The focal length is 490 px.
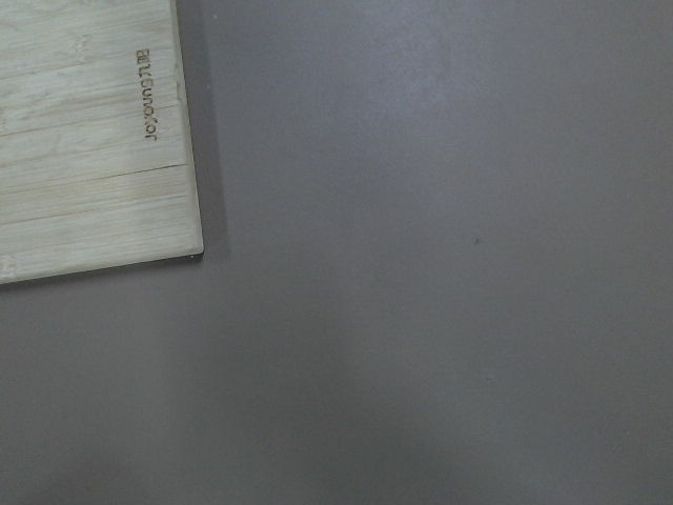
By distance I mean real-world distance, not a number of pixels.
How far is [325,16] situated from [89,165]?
0.684 ft

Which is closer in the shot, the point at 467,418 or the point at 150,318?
the point at 467,418

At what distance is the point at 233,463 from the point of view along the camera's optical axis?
1.152 ft

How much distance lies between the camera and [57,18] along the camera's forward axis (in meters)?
0.371

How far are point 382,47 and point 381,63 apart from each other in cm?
1.2

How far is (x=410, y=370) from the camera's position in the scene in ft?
1.131

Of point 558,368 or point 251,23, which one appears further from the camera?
point 251,23

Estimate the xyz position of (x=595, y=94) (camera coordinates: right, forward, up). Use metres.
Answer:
(0.184, 0.347, 0.112)

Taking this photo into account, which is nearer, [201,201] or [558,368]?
[558,368]

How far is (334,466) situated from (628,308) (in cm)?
23.2

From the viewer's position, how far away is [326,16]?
36.8 cm

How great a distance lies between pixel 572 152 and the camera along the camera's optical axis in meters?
0.346

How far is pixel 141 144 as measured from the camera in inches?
14.06

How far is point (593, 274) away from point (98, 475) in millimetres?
387

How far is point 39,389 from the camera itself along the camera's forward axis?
0.368 metres

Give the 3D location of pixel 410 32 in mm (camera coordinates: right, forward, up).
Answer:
(54, 362, 163)

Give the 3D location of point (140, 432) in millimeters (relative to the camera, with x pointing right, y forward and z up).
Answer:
(-146, 359, -134)

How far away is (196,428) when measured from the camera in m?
0.355

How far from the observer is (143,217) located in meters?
0.353

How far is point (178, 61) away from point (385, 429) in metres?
0.308

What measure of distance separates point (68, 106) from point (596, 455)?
1.486ft
